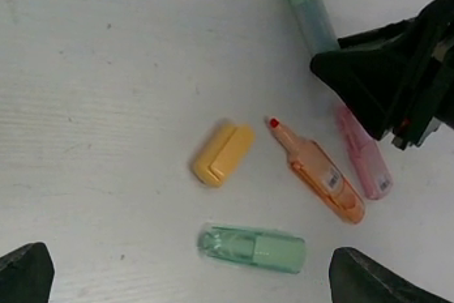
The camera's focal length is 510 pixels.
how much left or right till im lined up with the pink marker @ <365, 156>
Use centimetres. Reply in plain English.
The off-center distance of the pink marker @ <365, 156> from the gripper centerline is 13.1 cm to the right.
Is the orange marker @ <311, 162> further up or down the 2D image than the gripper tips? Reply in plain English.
The orange marker @ <311, 162> is further up in the 2D image.
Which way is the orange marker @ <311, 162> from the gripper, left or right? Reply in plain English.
From the hand's current position, the orange marker @ <311, 162> is to the right.
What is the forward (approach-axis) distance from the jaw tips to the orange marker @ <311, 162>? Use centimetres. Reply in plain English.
The fingertips would draw even with the orange marker @ <311, 162> after a forward move of 17.8 cm.
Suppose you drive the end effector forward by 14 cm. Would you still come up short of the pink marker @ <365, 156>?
yes
